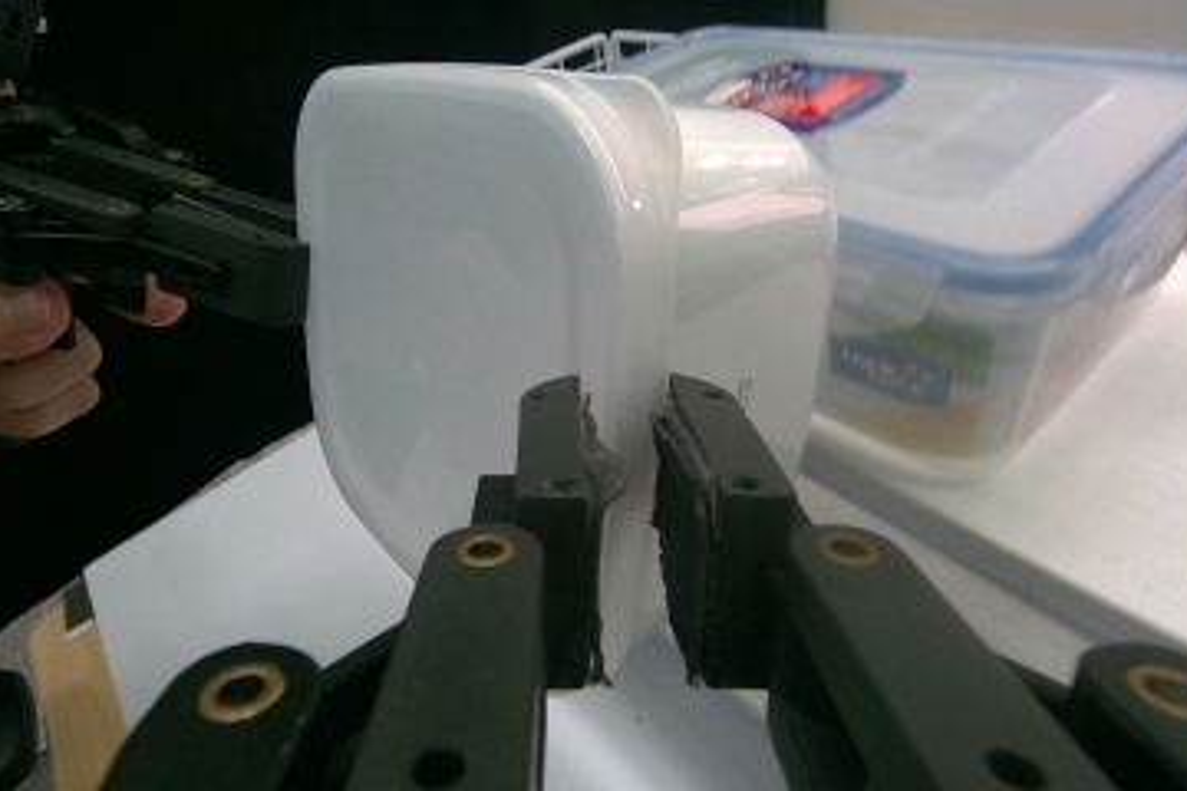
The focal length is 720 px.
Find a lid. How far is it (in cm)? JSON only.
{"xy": [994, 149], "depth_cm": 17.6}
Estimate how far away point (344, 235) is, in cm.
18.3
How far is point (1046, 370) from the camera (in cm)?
16.9
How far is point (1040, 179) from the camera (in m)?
0.162
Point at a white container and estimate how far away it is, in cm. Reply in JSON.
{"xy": [499, 205], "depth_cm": 12.9}
